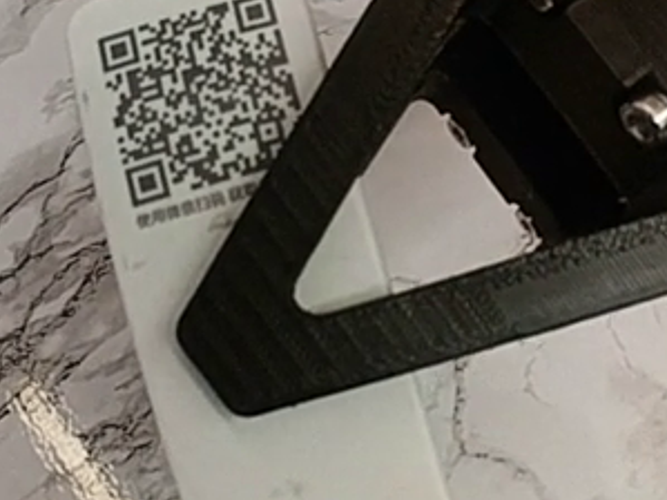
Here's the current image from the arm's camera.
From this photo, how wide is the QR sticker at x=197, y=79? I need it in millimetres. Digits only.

25

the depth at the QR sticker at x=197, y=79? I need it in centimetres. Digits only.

9.8

